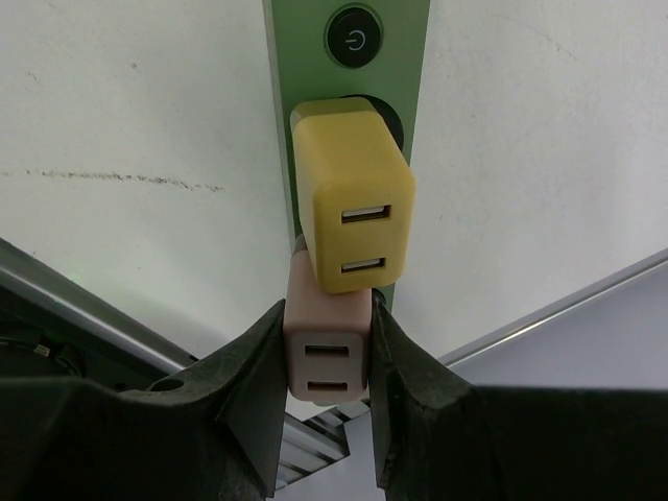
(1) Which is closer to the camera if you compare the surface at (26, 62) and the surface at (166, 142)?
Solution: The surface at (26, 62).
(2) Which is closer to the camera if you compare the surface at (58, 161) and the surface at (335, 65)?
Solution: The surface at (335, 65).
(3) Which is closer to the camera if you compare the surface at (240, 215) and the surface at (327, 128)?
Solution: The surface at (327, 128).
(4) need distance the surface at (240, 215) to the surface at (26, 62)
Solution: 9.1 centimetres.
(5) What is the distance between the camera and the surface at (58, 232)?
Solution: 17.1 centimetres.
